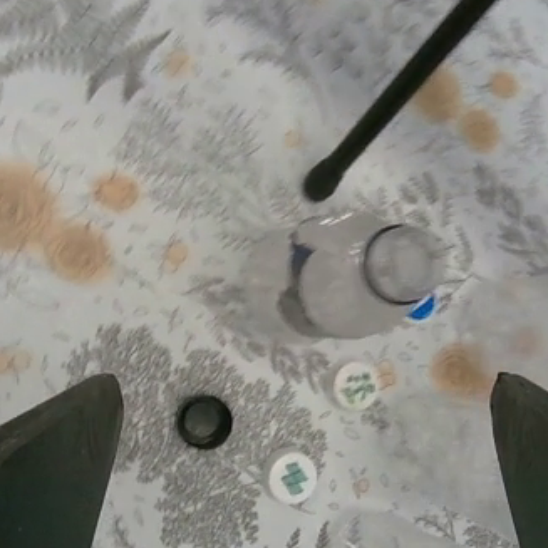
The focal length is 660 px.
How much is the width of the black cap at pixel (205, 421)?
3.0 centimetres.
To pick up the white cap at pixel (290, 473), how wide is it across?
3.0 centimetres.
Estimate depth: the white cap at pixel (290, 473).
37.7 centimetres.
